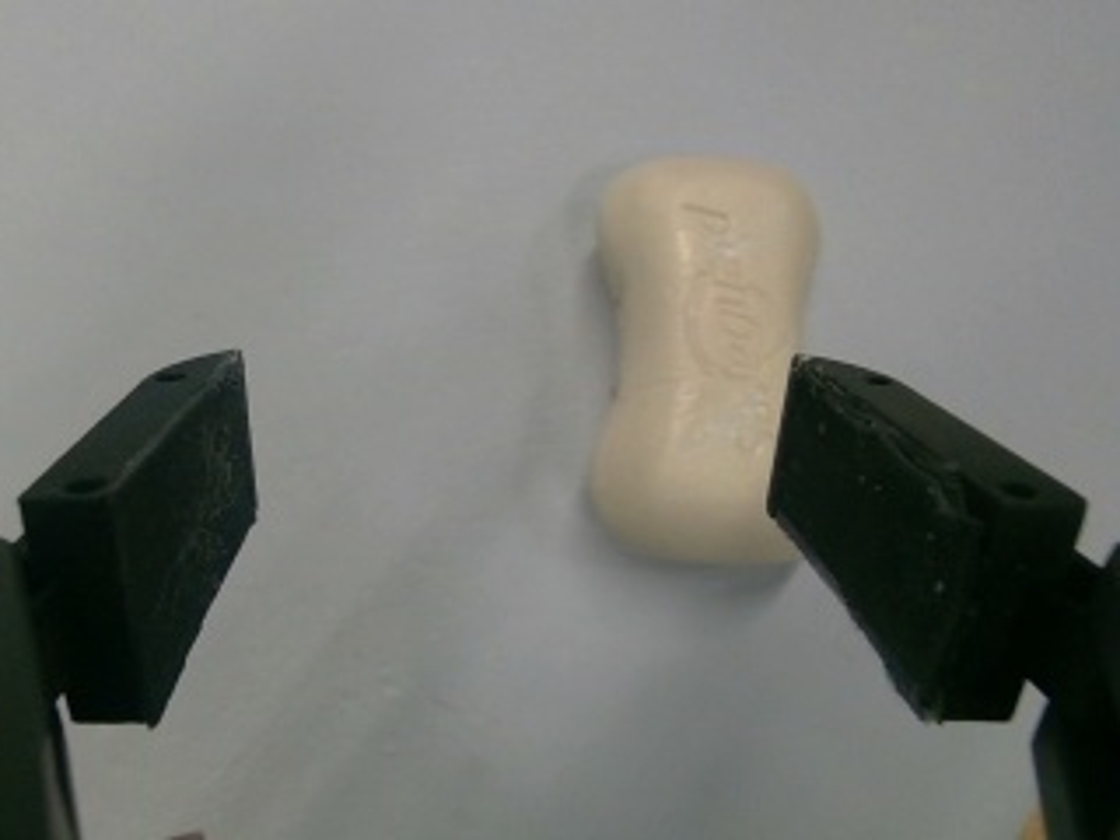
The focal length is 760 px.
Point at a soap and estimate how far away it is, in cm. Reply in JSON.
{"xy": [705, 218], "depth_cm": 16.4}
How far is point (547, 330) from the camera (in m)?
0.19
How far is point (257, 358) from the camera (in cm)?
18.9
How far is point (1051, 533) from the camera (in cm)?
7.0
